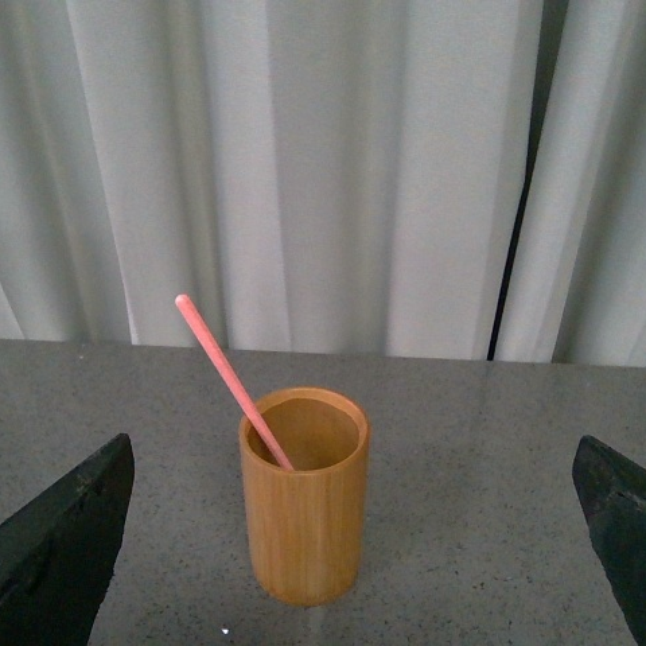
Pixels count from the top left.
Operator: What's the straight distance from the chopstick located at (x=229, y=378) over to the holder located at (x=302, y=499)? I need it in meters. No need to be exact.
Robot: about 0.08 m
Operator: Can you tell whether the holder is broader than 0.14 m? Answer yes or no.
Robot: no
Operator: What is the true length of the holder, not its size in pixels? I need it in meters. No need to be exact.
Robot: about 0.15 m
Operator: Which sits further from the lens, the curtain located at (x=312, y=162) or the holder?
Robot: the curtain
